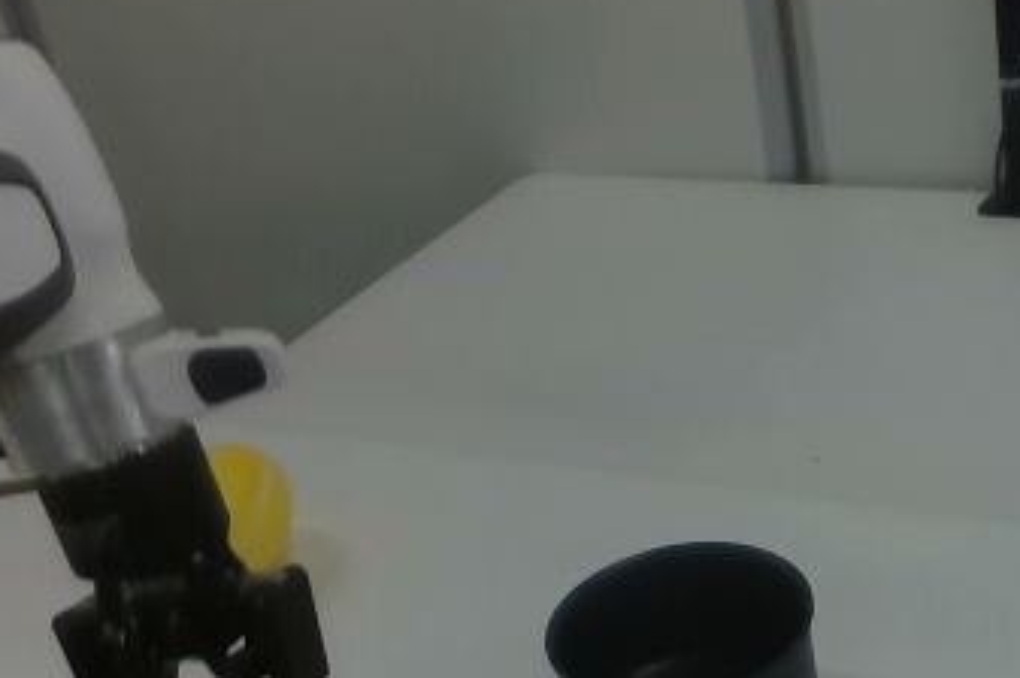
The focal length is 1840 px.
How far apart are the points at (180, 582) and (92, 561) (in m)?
0.040
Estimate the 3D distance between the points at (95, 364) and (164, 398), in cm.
3.3
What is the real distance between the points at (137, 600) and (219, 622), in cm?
4.5
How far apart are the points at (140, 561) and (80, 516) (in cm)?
3.3
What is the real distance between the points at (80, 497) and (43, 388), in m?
0.052
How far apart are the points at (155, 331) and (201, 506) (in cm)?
8.1
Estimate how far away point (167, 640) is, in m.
0.867
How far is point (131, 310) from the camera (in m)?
0.808
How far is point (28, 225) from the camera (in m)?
0.740
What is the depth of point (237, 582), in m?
0.844
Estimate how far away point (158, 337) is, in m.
0.821
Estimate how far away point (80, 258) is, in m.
0.787
